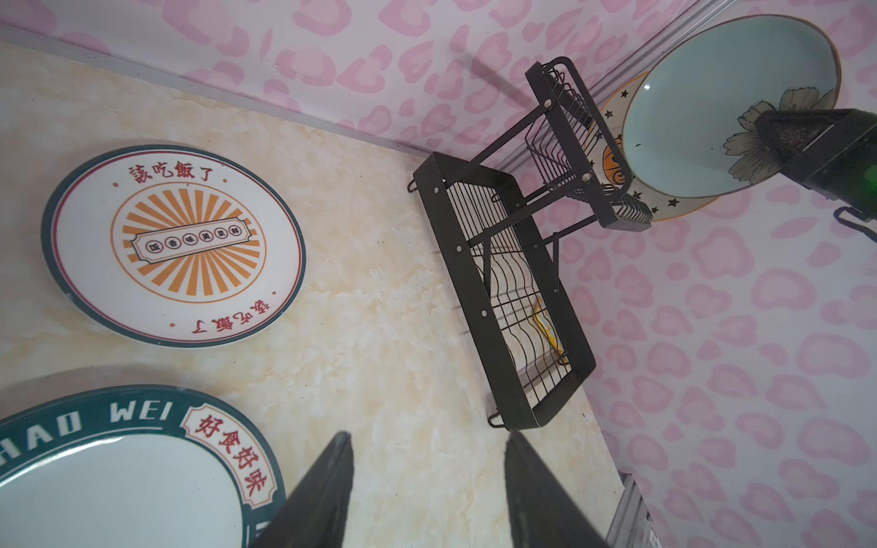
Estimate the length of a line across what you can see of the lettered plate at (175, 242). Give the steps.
Real span ≈ 17.5 cm
Edges: (163, 345), (183, 147)
Span in pixels = √((183 − 163)² + (345 − 147)²) = 199 px
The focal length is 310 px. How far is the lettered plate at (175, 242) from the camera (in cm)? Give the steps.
Distance from the camera = focal length × real span ÷ span in pixels = 310 × 17.5 ÷ 199 = 27.3 cm
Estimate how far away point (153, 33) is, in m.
0.308
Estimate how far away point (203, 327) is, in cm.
25.2
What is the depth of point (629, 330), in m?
0.668
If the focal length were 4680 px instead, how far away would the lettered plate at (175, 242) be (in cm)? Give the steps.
Distance from the camera = focal length × real span ÷ span in pixels = 4680 × 17.5 ÷ 199 = 411.6 cm
